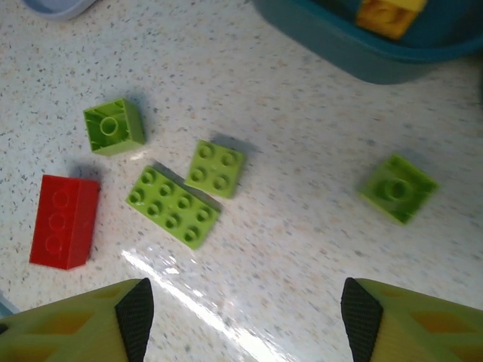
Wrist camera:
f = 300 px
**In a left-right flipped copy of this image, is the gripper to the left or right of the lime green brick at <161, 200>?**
left

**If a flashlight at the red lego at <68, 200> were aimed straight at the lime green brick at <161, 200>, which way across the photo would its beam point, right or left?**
right

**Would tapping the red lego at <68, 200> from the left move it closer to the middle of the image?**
yes

